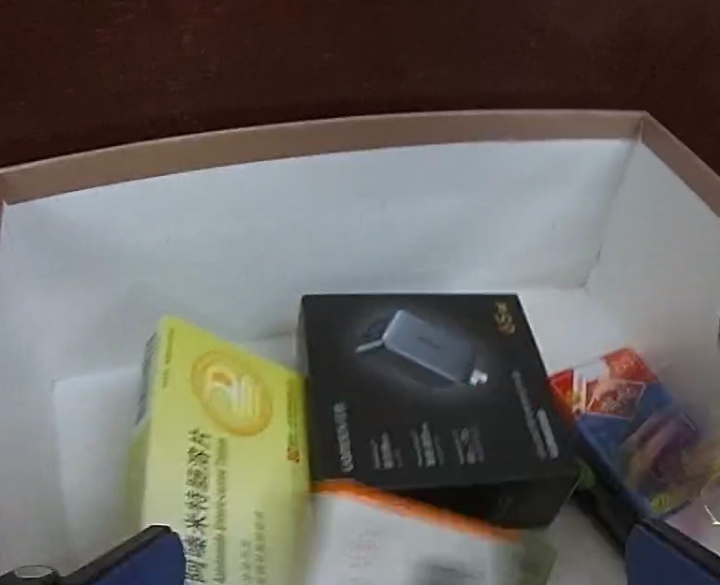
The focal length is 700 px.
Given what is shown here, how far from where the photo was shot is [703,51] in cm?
33.4

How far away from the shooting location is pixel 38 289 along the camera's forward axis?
26.5 centimetres

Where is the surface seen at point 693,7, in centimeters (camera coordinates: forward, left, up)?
(31.5, -16.9, 15.3)

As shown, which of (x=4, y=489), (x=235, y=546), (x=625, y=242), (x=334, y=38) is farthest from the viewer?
(x=625, y=242)

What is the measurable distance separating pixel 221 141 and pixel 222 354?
0.082 metres

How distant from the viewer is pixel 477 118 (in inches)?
11.88

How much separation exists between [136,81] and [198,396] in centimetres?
12.1

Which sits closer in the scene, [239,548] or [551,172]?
[239,548]

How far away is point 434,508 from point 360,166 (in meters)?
0.143

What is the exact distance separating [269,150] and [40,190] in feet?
0.299

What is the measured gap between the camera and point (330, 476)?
0.807 feet

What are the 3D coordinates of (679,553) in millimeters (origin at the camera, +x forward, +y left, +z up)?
(106, -55, -44)

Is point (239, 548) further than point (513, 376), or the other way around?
point (513, 376)

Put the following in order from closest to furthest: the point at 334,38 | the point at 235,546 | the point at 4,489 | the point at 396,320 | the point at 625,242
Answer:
the point at 4,489, the point at 235,546, the point at 334,38, the point at 396,320, the point at 625,242

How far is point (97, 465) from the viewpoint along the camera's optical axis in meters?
0.277

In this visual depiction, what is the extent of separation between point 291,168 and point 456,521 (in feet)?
0.501

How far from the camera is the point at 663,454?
29.6cm

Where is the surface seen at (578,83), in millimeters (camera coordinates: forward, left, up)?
(323, -105, 104)

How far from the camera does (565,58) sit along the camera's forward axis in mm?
311

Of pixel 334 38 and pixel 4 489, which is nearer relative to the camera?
pixel 4 489

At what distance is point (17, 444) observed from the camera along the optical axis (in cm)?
20.2

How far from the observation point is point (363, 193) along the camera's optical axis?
303 millimetres

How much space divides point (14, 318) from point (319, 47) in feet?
0.511
